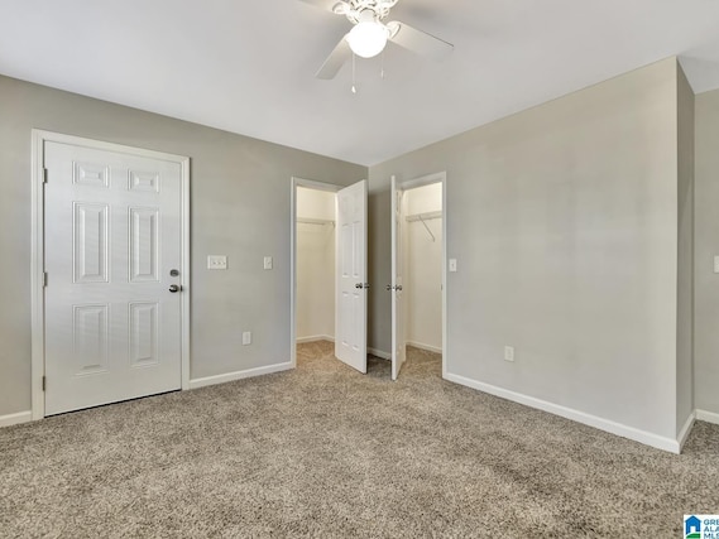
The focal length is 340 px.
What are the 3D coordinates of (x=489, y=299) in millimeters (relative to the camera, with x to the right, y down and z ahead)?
(1135, 266, 3064)

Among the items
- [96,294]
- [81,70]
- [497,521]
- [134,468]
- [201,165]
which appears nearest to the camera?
[497,521]

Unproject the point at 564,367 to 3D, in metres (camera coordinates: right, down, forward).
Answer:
(1.51, 0.73, 2.62)

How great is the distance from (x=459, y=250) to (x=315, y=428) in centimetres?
203

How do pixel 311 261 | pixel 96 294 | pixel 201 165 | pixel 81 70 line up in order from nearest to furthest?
pixel 81 70 → pixel 96 294 → pixel 201 165 → pixel 311 261

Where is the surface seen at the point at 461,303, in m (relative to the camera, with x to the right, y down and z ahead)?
(0.95, 0.32, 3.27)

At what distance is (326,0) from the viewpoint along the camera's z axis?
158 cm

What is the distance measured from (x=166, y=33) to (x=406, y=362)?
3.56 meters

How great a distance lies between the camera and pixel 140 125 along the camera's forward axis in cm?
270

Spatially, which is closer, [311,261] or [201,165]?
[201,165]

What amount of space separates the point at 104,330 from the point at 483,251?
10.5 ft

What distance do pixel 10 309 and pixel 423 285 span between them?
4.14 m

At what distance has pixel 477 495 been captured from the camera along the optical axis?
168 cm

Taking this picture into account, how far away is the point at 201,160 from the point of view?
119 inches

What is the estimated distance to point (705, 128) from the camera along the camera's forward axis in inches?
99.8

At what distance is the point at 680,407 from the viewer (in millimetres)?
2228

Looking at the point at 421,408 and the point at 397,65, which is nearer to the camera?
the point at 397,65

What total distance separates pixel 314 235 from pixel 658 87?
389 cm

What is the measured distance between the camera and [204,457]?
193 cm

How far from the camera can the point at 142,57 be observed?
6.57 feet

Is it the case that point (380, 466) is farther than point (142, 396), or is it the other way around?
point (142, 396)

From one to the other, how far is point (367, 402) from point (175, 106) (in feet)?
9.30

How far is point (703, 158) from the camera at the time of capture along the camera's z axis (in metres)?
2.54
